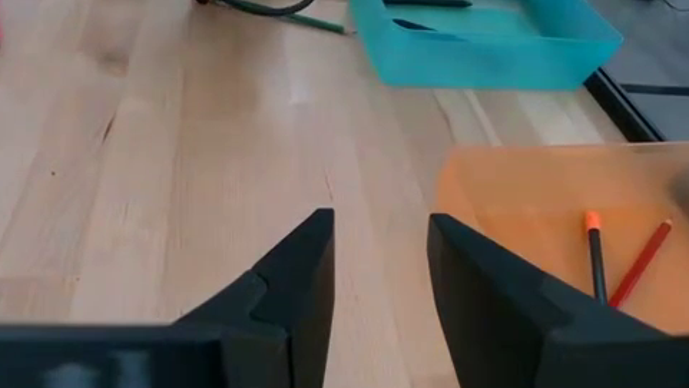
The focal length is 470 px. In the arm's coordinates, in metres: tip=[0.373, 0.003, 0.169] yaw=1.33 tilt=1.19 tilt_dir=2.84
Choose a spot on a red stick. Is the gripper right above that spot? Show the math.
Red stick: at (658, 236)
Spot straight below the gripper: below the picture
Error right in the picture: about 0.278 m
Error up in the picture: about 0.164 m
Picture right, in the arm's axes = (cos(yaw), sin(yaw)) = (cos(1.33), sin(1.33)) = (0.238, 0.971)
Picture up, in the arm's axes = (-sin(yaw), cos(yaw)) = (-0.971, 0.238)
Move = error right * picture right + error up * picture up = 0.278 * (0.238, 0.971) + 0.164 * (-0.971, 0.238) = (-0.093, 0.309) m
New position = tip + move = (0.373, 0.003) + (-0.093, 0.309) = (0.280, 0.312) m
Length of the move = sqrt((-0.093)^2 + 0.309^2) = 0.323 m
Lined up (within 0.02 m)? 0.323 >= 0.02, so no
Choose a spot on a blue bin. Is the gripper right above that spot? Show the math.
Blue bin: at (530, 40)
Spot straight below the gripper: below the picture
Error right in the picture: about 0.192 m
Error up in the picture: about 0.338 m
Picture right, in the arm's axes = (cos(yaw), sin(yaw)) = (cos(1.33), sin(1.33)) = (0.238, 0.971)
Picture up, in the arm's axes = (-sin(yaw), cos(yaw)) = (-0.971, 0.238)
Move = error right * picture right + error up * picture up = 0.192 * (0.238, 0.971) + 0.338 * (-0.971, 0.238) = (-0.283, 0.267) m
New position = tip + move = (0.373, 0.003) + (-0.283, 0.267) = (0.090, 0.270) m
Length of the move = sqrt((-0.283)^2 + 0.267^2) = 0.389 m
Lined up (within 0.02 m)? 0.389 >= 0.02, so no
